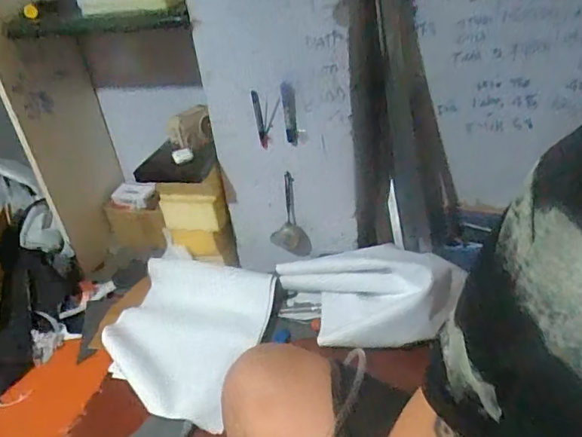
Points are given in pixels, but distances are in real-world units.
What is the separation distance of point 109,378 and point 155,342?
116mm

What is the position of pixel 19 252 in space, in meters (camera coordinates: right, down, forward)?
(-0.676, 0.086, 1.229)

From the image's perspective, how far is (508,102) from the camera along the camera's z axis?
4.126 feet

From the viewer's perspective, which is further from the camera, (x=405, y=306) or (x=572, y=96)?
(x=572, y=96)

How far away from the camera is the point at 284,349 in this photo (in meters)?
0.623

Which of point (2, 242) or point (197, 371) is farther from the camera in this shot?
point (2, 242)

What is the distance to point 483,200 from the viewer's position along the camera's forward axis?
133.7 centimetres

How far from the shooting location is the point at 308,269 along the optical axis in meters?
1.171

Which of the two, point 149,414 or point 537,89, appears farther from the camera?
point 537,89

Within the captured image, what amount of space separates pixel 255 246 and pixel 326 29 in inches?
21.53

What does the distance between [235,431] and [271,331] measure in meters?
0.576

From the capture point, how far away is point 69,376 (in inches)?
42.81

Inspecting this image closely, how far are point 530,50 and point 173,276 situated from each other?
3.388 ft

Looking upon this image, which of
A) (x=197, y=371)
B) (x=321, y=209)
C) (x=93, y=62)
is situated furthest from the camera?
(x=321, y=209)

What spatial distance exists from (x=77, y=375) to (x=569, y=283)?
3.535ft

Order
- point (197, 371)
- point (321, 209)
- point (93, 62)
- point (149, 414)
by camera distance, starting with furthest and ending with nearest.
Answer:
1. point (321, 209)
2. point (93, 62)
3. point (197, 371)
4. point (149, 414)

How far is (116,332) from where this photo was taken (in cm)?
107.8

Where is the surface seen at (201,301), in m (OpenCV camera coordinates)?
(-0.211, 0.197, 1.166)

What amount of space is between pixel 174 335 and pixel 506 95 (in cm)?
100.2

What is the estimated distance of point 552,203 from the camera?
297 millimetres

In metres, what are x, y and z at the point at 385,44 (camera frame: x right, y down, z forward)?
(0.254, -0.468, 1.322)

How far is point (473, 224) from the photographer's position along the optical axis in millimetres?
1358

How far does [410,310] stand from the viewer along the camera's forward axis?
1.002 m
